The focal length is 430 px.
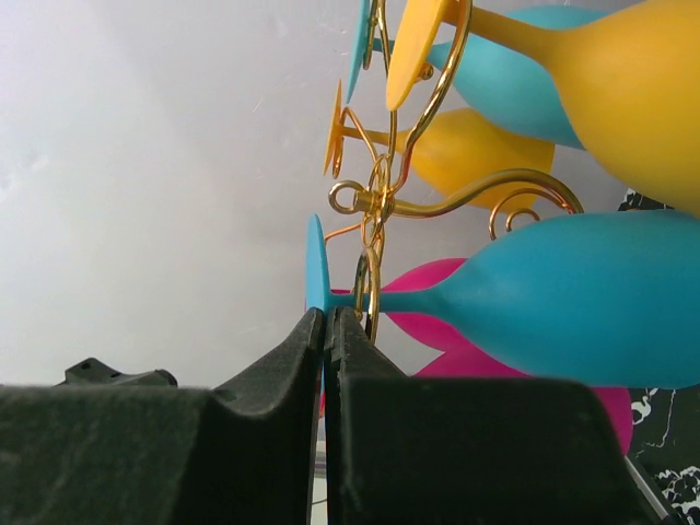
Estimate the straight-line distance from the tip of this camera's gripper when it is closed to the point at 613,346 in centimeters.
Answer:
9.2

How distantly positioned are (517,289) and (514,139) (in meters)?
0.203

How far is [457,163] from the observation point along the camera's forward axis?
322 mm

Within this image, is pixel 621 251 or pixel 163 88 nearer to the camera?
pixel 621 251

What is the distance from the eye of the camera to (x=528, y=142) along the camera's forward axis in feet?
1.021

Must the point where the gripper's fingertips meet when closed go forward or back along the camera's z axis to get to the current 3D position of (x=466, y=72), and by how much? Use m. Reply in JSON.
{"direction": "forward", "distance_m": 0.108}

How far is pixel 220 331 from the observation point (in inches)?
23.63

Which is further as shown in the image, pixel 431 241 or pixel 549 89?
pixel 431 241

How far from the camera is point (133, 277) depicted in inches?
21.89

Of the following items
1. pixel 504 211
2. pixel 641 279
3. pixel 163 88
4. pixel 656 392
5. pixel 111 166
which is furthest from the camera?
pixel 111 166

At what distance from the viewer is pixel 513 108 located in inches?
10.09

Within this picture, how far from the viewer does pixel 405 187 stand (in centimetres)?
51.2

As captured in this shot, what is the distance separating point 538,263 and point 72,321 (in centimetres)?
63.1

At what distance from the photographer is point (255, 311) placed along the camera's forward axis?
1.925 feet

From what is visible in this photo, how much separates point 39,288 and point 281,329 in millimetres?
321

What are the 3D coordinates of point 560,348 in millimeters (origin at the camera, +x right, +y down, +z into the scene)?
(69, 27, 141)

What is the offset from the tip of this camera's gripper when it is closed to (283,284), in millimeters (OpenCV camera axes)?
(-80, 7, 420)

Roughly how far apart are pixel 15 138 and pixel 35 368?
0.336m

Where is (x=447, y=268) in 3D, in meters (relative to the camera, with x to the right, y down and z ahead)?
(0.075, 0.001, 0.332)

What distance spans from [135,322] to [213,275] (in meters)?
0.139

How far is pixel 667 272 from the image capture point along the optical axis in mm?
130

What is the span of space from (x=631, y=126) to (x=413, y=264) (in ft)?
1.356

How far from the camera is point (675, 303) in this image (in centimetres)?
12.8

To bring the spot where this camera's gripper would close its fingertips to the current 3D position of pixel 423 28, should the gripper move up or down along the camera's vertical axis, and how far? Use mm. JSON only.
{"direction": "up", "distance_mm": 94}

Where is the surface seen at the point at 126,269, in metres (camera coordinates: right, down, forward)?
(-0.289, 0.004, 0.551)

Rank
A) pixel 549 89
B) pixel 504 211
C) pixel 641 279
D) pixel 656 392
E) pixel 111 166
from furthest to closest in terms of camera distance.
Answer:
pixel 111 166, pixel 656 392, pixel 504 211, pixel 549 89, pixel 641 279

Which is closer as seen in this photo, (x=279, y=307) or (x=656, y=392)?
(x=656, y=392)
